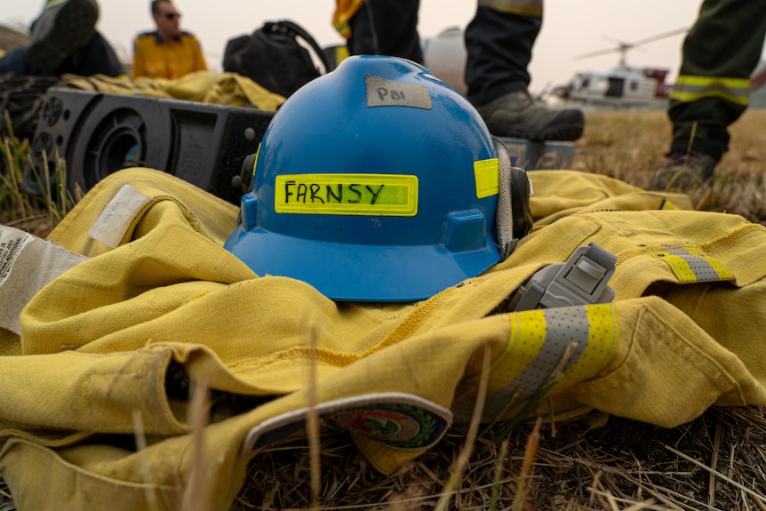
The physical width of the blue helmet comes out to 0.233 m.
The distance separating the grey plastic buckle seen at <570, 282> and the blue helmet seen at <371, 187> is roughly 0.187 m.
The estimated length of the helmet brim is 0.217 m.
